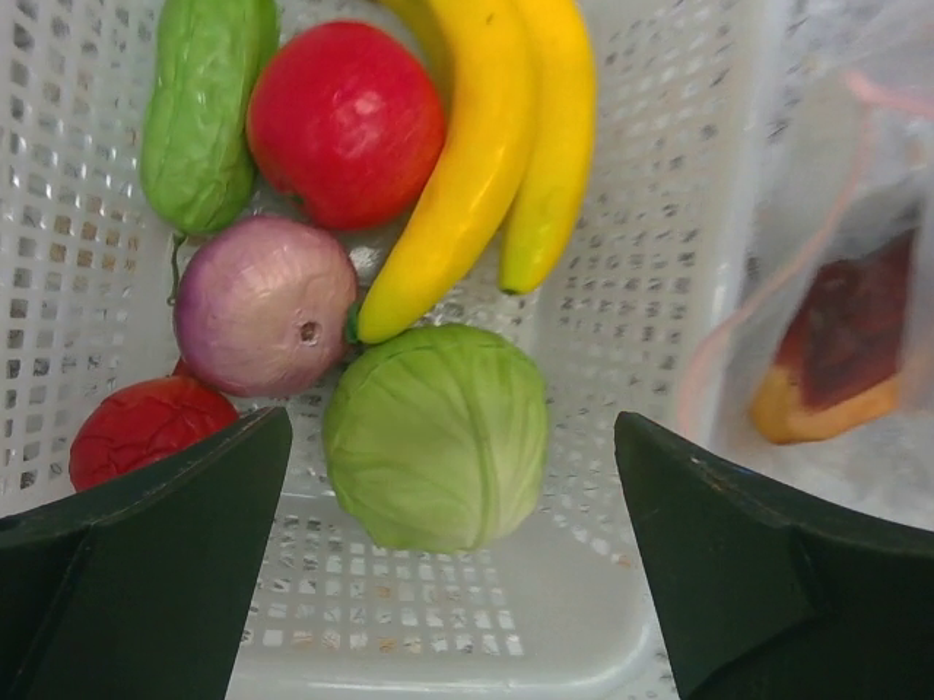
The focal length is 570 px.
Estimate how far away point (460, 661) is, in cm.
20.6
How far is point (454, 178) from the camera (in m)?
0.221
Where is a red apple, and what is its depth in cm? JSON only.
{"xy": [346, 124], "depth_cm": 20.5}
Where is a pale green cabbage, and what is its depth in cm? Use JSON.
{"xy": [435, 433], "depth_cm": 21.2}
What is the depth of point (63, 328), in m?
0.210
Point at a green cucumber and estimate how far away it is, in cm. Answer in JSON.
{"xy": [205, 110], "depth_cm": 22.1}
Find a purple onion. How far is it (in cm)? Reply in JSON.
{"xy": [263, 306], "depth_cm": 21.3}
